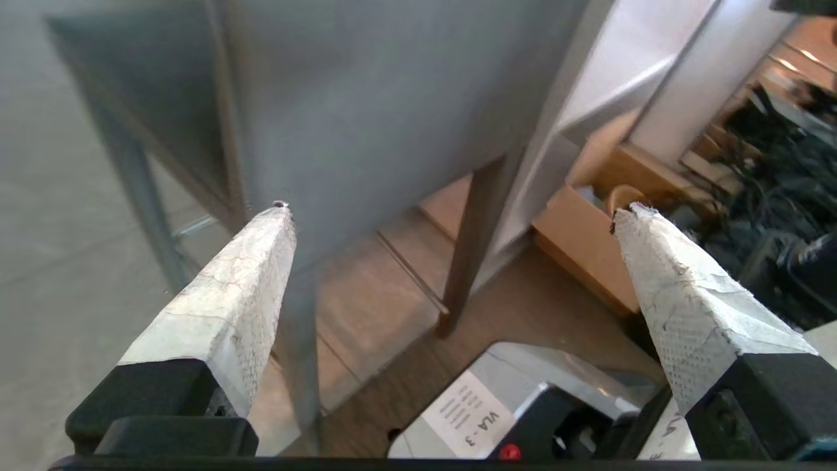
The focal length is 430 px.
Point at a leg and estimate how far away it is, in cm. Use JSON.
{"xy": [492, 180], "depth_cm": 59.5}
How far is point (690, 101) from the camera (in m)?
0.902
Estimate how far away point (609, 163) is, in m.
1.008
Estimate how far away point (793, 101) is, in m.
1.190
